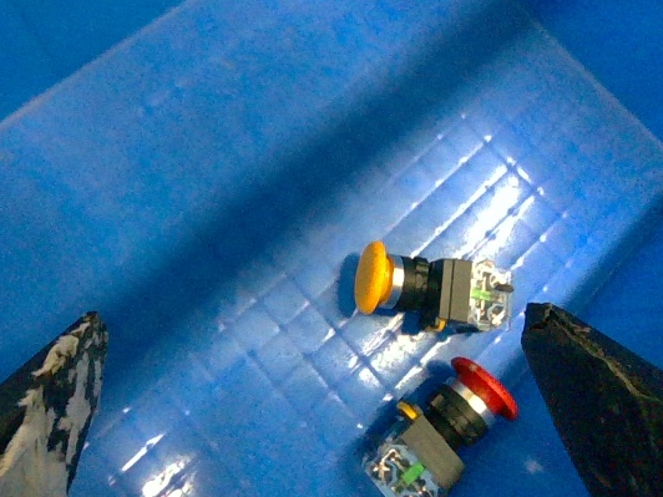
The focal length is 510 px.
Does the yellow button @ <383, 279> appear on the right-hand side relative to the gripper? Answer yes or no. yes
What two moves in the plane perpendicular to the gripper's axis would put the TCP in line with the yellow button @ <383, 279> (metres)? right 0.045 m / down 0.083 m
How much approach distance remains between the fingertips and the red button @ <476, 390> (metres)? 0.088 m
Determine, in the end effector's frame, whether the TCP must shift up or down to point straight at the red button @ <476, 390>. down
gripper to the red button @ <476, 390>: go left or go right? right
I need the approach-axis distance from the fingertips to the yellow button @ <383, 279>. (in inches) 4.8 in
